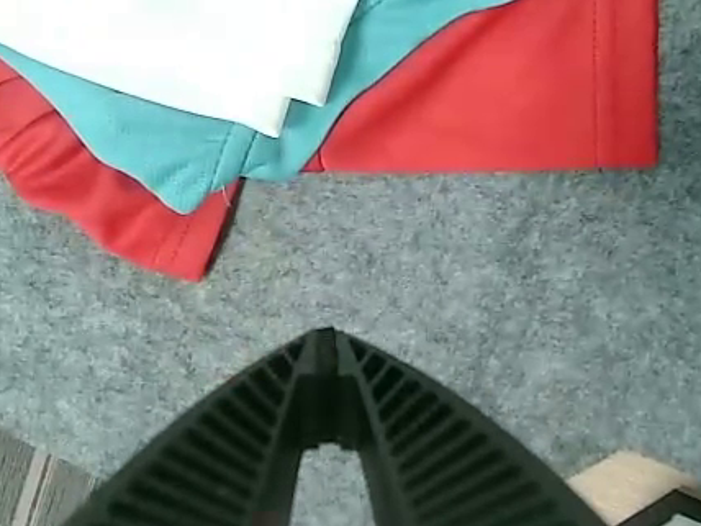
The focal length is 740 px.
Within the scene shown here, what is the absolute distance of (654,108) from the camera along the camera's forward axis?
21.7 centimetres

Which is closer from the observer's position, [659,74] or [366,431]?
[366,431]

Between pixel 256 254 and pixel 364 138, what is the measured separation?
0.059 meters

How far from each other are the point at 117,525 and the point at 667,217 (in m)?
0.190

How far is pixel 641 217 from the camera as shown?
0.226 meters

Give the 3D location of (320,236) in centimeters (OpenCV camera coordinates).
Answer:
(-1.0, -0.9, 25.4)

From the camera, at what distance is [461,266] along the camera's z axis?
243 millimetres

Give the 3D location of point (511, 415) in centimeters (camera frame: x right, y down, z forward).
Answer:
(5.4, 5.1, 24.7)

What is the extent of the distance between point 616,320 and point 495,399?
4.8 cm

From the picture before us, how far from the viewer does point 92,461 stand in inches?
11.53

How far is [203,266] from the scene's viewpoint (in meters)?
0.261

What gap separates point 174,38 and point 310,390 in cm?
13.1

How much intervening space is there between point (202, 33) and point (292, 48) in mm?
26

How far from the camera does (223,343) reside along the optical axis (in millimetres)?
270

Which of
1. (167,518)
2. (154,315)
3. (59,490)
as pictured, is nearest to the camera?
(167,518)

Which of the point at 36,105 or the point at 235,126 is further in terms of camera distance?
the point at 36,105

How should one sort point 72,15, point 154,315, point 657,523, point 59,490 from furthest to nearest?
point 59,490
point 154,315
point 657,523
point 72,15

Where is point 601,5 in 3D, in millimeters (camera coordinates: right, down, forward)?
(75, -77, 215)

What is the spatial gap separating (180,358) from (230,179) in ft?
0.270

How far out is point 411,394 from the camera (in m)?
0.114

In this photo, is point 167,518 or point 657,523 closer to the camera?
point 167,518

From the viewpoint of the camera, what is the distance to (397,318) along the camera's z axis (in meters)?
0.252

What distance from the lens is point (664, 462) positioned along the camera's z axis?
236 millimetres
